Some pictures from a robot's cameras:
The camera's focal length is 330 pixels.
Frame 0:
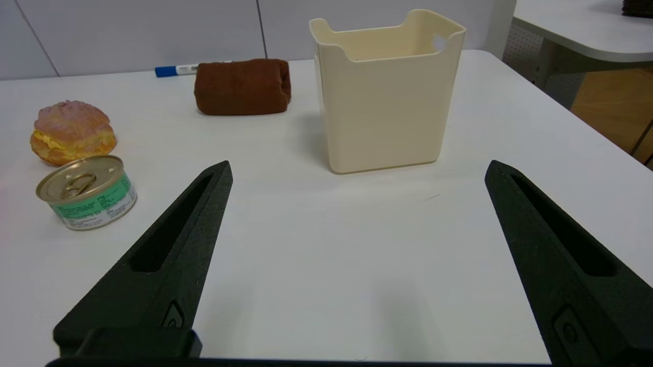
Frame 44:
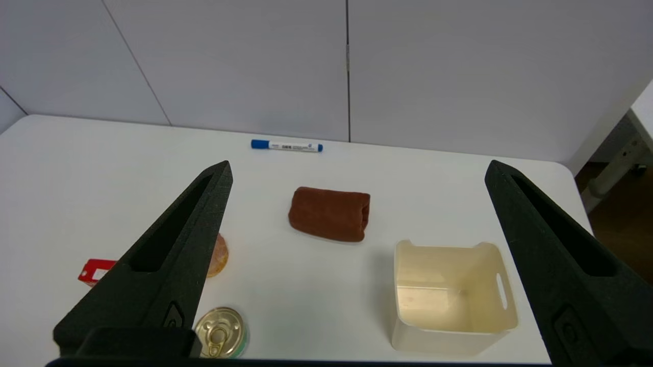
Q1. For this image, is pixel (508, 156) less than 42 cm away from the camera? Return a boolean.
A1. False

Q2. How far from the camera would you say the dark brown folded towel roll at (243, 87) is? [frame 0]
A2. About 41.8 cm

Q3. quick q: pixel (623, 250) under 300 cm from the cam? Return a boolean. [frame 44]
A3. True

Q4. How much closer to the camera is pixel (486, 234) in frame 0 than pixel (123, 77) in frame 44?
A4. 40.2 cm

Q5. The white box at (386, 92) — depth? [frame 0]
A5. About 27.0 cm

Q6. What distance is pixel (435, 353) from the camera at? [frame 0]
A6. About 18.5 cm

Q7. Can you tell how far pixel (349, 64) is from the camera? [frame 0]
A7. About 25.1 cm

